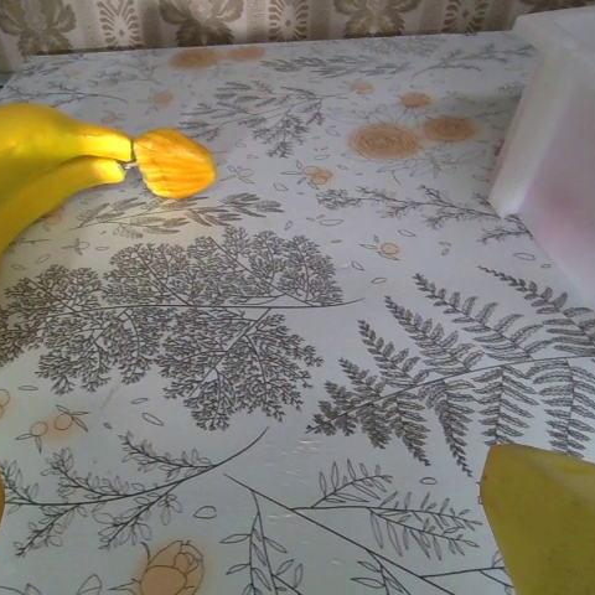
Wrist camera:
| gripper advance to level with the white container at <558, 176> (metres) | 0.132 |
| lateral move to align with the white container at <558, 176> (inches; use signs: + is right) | 5.3 |
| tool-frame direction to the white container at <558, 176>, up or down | up |
